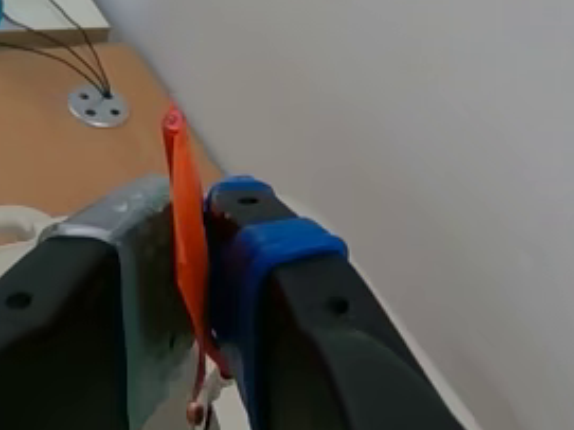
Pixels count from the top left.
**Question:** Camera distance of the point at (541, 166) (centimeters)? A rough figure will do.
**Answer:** 65 cm.

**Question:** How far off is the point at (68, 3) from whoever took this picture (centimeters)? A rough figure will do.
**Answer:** 108 cm.

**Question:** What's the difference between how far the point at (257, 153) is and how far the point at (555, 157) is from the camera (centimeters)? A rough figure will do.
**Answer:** 29 cm.

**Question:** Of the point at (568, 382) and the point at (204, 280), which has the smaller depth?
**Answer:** The point at (204, 280).

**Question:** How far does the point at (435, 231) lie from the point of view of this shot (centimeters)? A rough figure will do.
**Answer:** 75 cm.

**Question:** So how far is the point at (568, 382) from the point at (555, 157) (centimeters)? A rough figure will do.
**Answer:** 18 cm.

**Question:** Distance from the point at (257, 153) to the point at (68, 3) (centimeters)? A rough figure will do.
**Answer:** 36 cm.

